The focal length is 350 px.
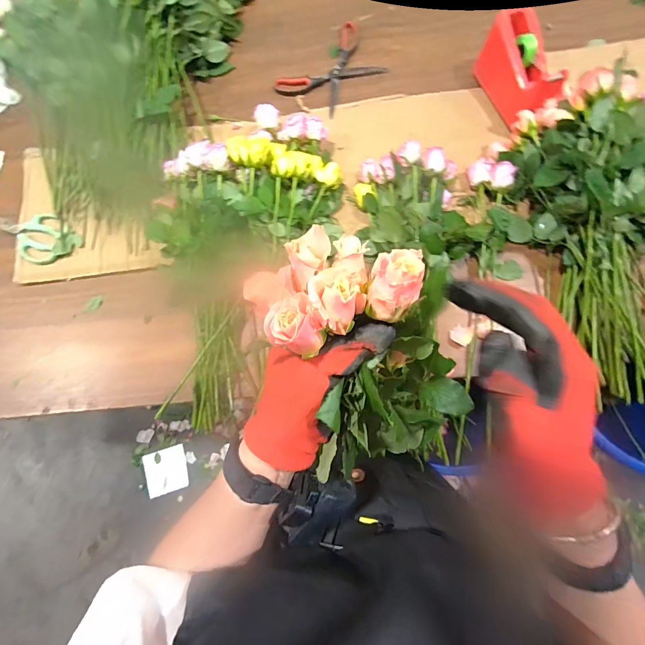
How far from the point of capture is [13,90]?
34.38 inches

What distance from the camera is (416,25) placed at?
0.831 m

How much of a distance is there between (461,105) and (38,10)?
990 mm

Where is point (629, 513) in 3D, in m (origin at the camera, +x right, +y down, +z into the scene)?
(1.081, 0.672, 1.237)

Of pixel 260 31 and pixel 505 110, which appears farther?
pixel 260 31

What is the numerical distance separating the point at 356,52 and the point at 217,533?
0.965m

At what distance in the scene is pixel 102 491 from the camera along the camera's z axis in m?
1.363

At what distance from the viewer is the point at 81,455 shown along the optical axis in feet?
4.434

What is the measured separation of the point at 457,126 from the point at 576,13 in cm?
42.0

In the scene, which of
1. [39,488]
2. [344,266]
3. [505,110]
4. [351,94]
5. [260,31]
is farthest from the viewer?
[39,488]

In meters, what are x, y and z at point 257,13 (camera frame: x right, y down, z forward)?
(-0.163, -0.768, 0.876)

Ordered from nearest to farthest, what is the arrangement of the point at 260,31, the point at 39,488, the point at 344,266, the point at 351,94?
1. the point at 344,266
2. the point at 351,94
3. the point at 260,31
4. the point at 39,488

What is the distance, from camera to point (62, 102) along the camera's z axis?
2.563 feet

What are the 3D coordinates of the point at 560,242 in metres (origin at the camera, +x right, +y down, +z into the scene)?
(0.419, -0.142, 0.620)

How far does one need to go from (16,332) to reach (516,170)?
3.366ft

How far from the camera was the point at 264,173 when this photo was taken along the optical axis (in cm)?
63.1

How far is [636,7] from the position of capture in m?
0.781

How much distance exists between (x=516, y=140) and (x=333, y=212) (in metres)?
0.363

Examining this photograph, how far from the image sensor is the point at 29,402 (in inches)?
26.88

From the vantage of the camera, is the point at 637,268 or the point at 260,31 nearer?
the point at 637,268

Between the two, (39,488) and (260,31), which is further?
(39,488)

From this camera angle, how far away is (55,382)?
26.91 inches

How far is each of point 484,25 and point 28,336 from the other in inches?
47.35
